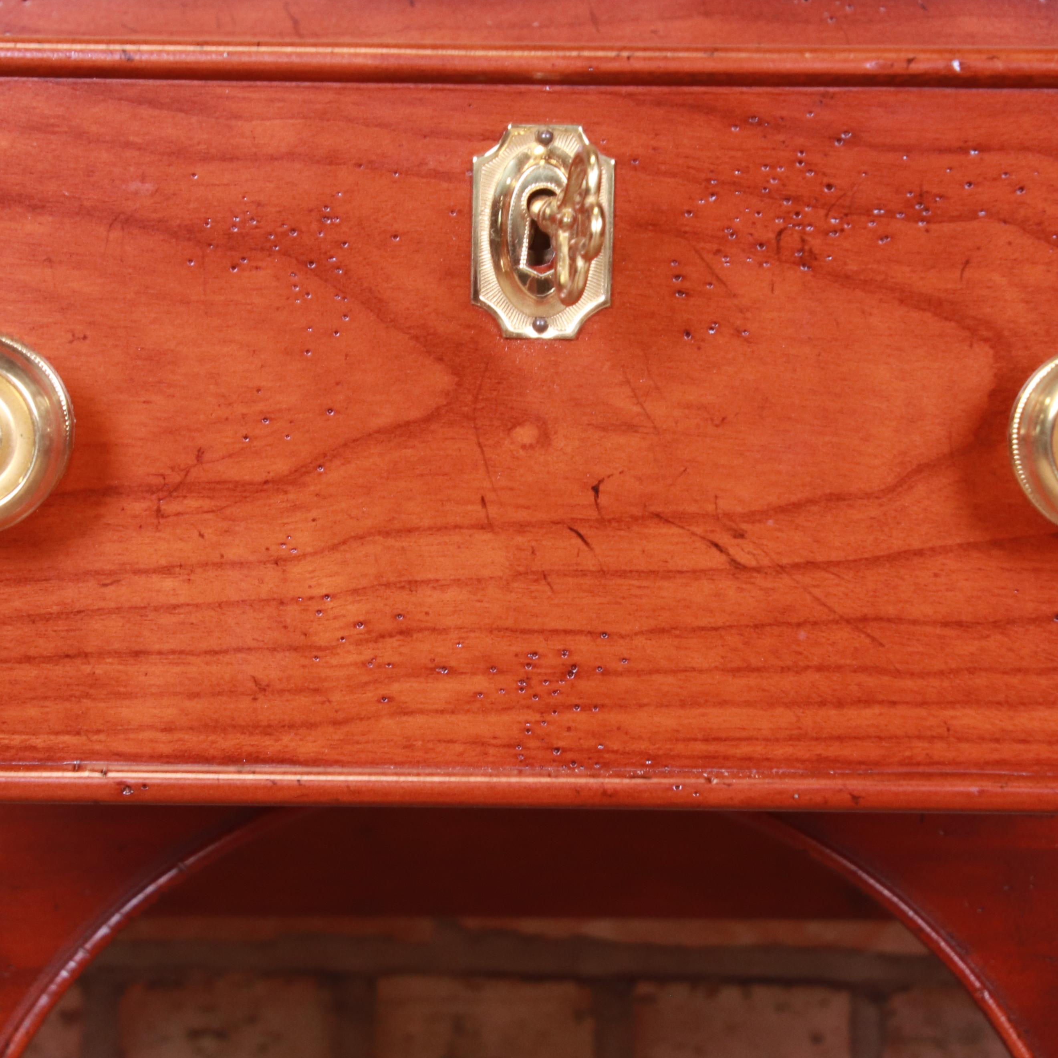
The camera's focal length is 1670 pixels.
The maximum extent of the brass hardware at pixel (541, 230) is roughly 49 mm.
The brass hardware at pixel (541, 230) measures 32 mm across.
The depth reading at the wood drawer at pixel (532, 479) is 390 mm.
